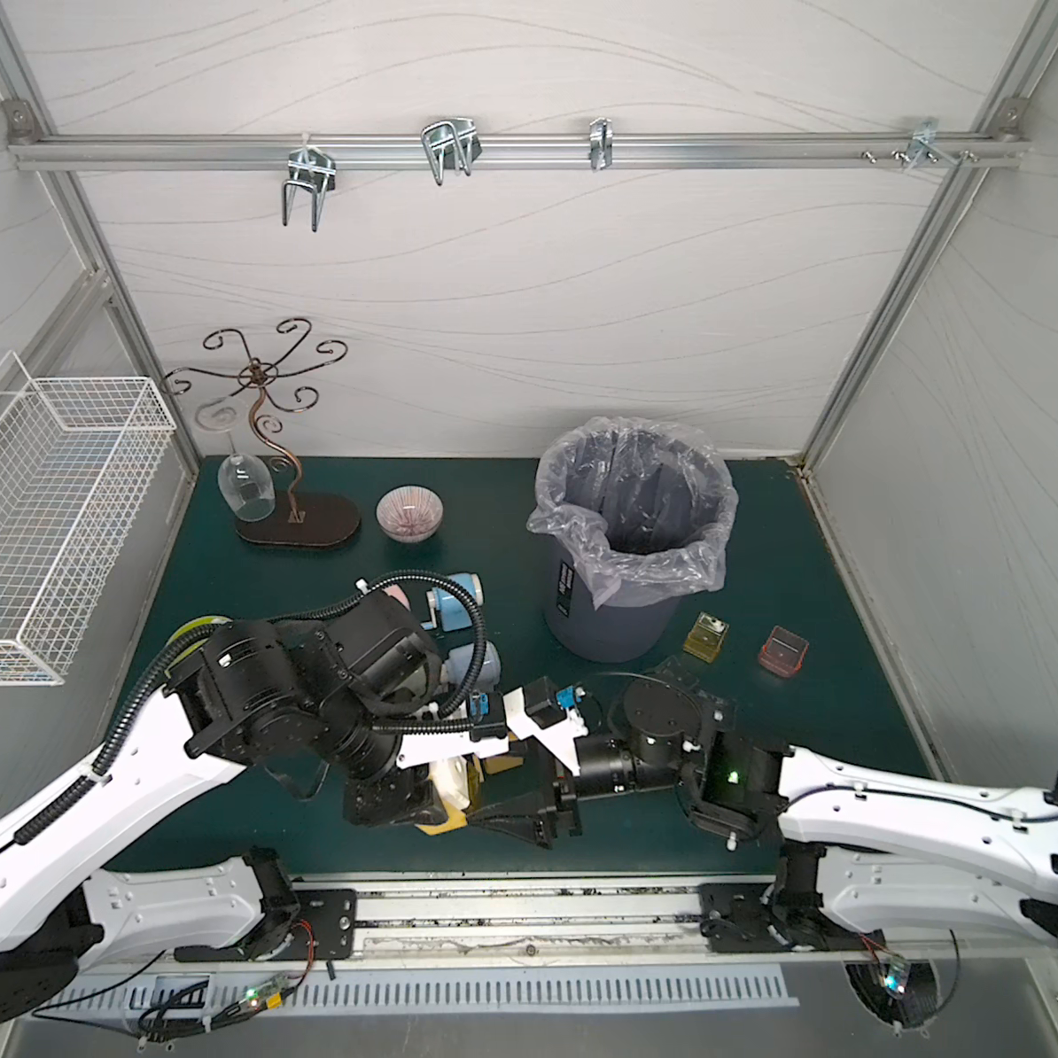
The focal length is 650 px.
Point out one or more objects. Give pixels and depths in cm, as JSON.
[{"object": "red transparent shavings tray", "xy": [783, 653], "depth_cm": 97.5}, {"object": "yellow transparent shavings tray", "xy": [706, 636], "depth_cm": 99.5}, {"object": "striped ceramic bowl", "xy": [408, 513], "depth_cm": 113.5}, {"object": "clear plastic bin liner", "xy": [637, 507], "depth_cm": 97.3}, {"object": "dark oval glass rack", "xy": [329, 521], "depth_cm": 113.3}, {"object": "grey trash bin", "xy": [579, 632], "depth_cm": 98.0}]
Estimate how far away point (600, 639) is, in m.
0.983
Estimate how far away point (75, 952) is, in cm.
44.6
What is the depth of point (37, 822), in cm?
38.0
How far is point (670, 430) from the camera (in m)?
0.870
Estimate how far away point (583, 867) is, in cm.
79.0
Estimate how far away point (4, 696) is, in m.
0.751
